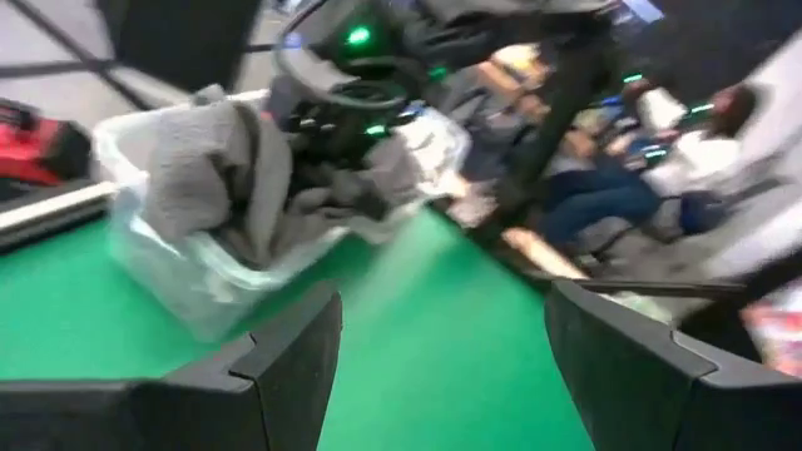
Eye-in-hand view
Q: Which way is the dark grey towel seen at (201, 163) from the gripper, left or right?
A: left
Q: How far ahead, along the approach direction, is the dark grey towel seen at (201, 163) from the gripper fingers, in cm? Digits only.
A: 22.8
